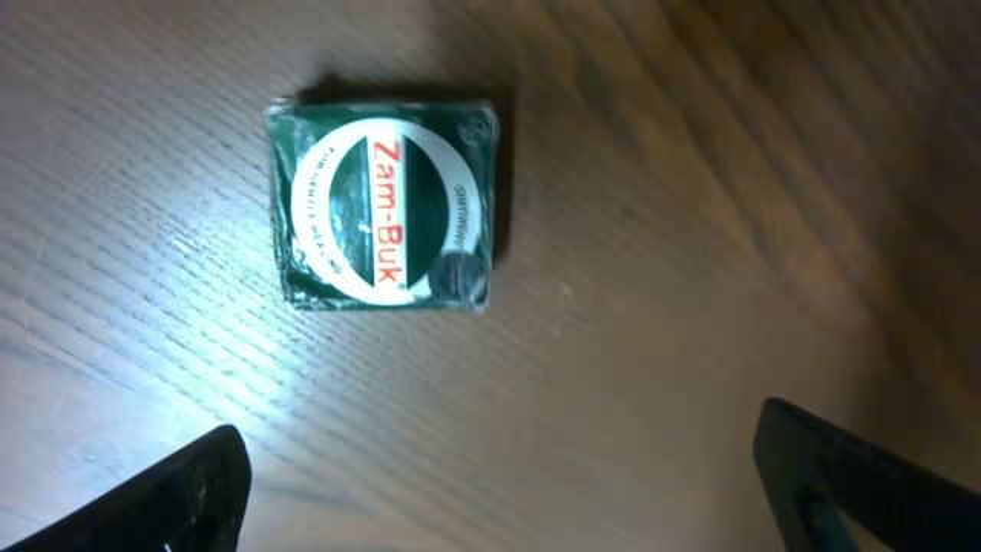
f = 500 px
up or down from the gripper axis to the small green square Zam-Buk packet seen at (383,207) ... up
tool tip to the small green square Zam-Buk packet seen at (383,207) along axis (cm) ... 6.4
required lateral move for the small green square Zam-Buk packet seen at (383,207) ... left
